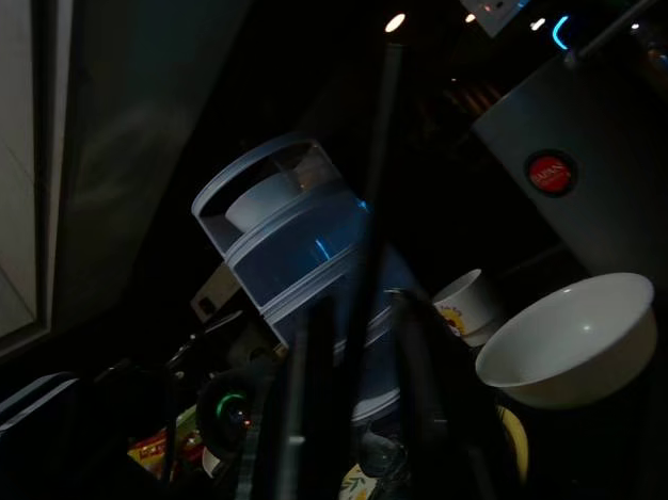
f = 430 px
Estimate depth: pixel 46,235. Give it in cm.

approx. 81.4 centimetres

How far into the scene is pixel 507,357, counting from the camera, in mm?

approx. 422 millimetres

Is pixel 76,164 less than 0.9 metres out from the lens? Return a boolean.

true

